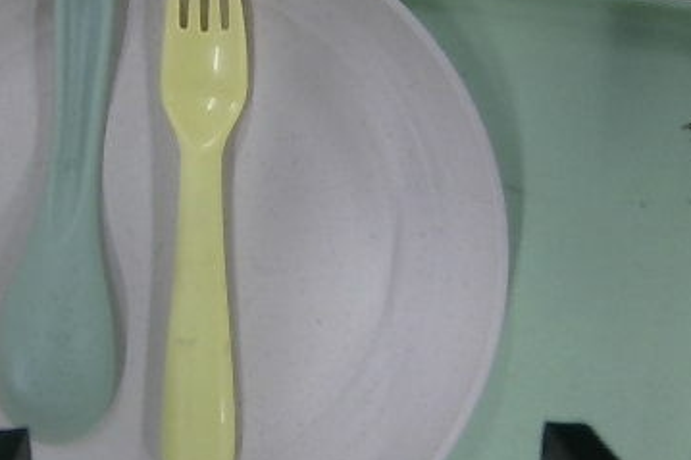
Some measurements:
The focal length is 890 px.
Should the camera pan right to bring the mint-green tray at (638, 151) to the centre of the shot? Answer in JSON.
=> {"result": "yes"}
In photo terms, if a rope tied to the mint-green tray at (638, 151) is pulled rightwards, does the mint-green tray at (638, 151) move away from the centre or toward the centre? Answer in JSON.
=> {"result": "away from the centre"}
